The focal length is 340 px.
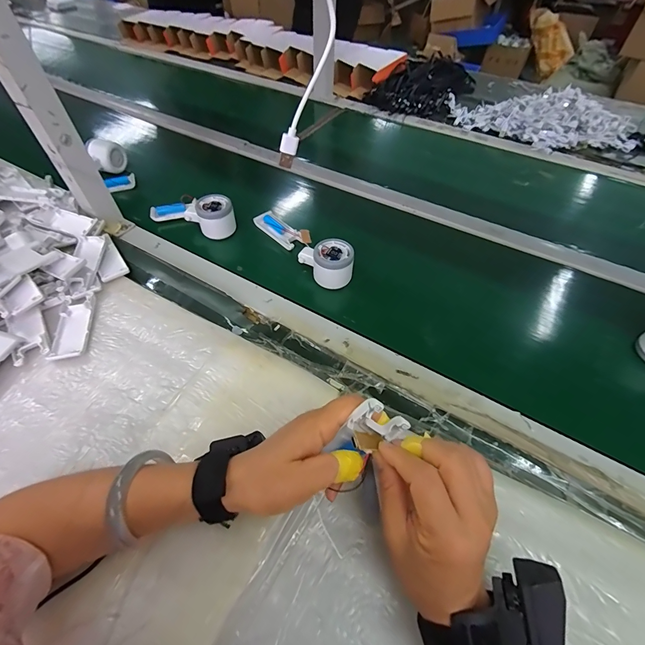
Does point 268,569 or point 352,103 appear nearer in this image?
point 268,569

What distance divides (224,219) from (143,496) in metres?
0.443

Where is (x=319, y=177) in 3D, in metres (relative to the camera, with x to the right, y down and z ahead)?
(-0.006, -0.294, 0.694)

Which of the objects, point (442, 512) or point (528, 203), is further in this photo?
point (528, 203)

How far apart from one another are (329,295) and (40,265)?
1.341 ft

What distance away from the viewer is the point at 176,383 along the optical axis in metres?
0.399

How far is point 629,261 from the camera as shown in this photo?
588mm

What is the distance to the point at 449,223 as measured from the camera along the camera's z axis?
61.4cm

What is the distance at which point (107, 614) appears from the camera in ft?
0.897

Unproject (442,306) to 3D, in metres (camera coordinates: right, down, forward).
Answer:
(0.169, -0.023, 0.482)

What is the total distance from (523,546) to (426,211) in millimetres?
515

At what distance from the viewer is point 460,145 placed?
78.6 cm

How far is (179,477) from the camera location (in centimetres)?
27.6

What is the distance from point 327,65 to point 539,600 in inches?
43.29

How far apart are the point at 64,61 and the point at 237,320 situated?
6.547ft

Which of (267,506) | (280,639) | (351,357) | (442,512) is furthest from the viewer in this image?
(351,357)

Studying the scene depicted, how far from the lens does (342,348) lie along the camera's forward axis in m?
0.445

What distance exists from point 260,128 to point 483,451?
1161 millimetres

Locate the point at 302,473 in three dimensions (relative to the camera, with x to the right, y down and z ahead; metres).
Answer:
(-0.014, 0.106, 0.239)

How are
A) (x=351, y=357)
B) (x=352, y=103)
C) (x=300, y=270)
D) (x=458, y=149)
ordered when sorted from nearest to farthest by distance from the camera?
(x=351, y=357) < (x=300, y=270) < (x=458, y=149) < (x=352, y=103)

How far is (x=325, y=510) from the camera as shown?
12.91 inches

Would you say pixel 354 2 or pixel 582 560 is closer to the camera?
pixel 582 560

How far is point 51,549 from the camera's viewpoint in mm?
272
